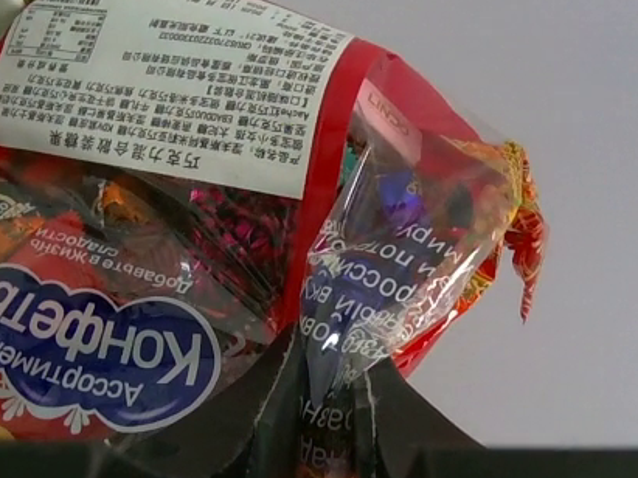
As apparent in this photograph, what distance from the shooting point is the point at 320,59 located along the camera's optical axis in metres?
0.156

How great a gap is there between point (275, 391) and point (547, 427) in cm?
42.8

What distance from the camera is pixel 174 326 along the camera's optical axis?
141 millimetres

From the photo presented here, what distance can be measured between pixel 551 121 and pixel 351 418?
31.6 cm

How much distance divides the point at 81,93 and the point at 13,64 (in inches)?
0.93

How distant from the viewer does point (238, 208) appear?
0.478ft

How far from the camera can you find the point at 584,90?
0.363 metres

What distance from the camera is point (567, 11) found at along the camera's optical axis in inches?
13.76

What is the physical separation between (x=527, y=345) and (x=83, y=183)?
368 millimetres

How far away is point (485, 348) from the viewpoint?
0.456 metres

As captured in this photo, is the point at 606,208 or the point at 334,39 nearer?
the point at 334,39

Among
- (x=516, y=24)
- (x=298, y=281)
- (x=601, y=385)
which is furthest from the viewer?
(x=601, y=385)

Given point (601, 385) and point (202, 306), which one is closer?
point (202, 306)

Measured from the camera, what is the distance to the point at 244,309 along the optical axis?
0.141 metres

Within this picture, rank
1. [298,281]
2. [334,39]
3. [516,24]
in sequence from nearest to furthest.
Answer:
[298,281] < [334,39] < [516,24]

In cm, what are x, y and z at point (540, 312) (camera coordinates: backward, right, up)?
(-42.7, 16.0, -5.3)

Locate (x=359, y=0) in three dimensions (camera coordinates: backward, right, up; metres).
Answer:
(-0.387, 0.026, 0.149)

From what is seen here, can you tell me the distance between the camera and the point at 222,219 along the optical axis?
0.146 m

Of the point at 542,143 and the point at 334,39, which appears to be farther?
the point at 542,143

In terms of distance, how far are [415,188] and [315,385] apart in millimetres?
51

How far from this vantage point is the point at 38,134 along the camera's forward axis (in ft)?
0.529

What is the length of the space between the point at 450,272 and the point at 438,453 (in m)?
0.099

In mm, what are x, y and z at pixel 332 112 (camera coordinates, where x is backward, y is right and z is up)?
(-147, 4, 30)
